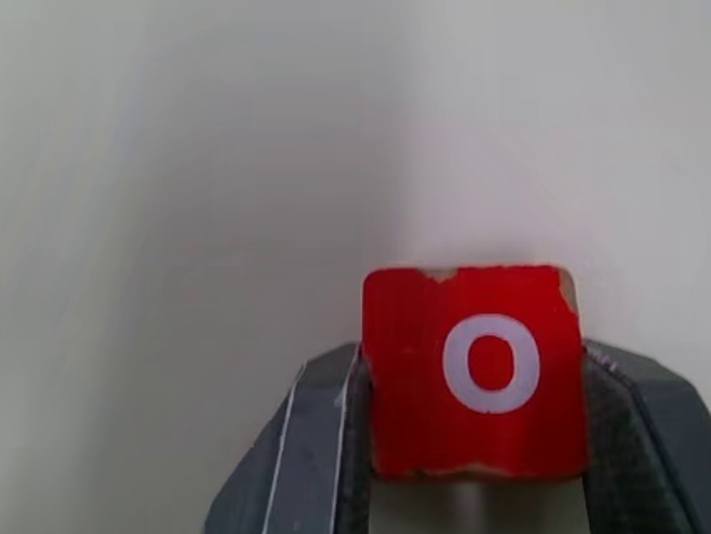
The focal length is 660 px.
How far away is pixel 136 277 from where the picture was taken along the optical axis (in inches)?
4.25

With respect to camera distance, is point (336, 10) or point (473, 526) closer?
point (473, 526)

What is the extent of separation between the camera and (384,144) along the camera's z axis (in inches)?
4.36

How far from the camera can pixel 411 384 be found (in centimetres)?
9.5

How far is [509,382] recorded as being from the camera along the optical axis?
9.4 cm

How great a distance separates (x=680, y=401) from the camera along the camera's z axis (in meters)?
0.072

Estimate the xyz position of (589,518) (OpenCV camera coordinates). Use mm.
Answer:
(32, 35, 88)

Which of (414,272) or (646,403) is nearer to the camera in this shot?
(646,403)

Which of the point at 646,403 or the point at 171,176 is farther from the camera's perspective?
the point at 171,176

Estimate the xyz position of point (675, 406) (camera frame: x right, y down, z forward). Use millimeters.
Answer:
(35, 15, 72)

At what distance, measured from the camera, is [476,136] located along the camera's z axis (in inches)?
4.36

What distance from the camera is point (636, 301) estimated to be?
0.096m

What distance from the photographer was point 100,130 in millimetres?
115

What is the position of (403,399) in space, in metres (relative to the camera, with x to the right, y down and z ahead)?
(0.007, 0.019, 0.094)

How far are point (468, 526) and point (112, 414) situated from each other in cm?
5.7

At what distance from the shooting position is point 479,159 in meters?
0.108

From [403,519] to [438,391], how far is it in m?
0.019

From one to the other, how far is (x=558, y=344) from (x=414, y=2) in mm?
69

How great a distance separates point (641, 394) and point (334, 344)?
1.67 inches
